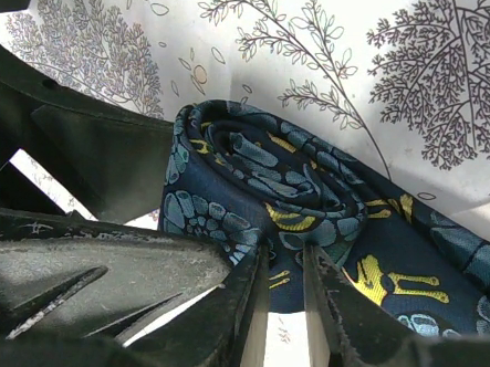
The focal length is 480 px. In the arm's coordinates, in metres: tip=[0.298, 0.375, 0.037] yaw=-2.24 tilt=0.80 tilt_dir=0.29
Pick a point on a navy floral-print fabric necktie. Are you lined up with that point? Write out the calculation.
Navy floral-print fabric necktie: at (266, 186)
Where the gripper would land if lowered vertically: (286, 255)
Error right in the image: about -0.007 m
Error up in the image: about 0.021 m
Image right, in the arm's axes = (cos(yaw), sin(yaw)) = (cos(-2.24), sin(-2.24)) = (-0.620, -0.784)
Image up, in the arm's axes = (-sin(yaw), cos(yaw)) = (0.784, -0.620)
Move = error right * image right + error up * image up = -0.007 * (-0.620, -0.784) + 0.021 * (0.784, -0.620) = (0.021, -0.008) m
Goal = tip + move = (0.298, 0.375) + (0.021, -0.008) = (0.319, 0.367) m
Length of the move = sqrt(0.021^2 + (-0.008)^2) = 0.022 m
Lined up (within 0.02 m)? 0.022 >= 0.02, so no
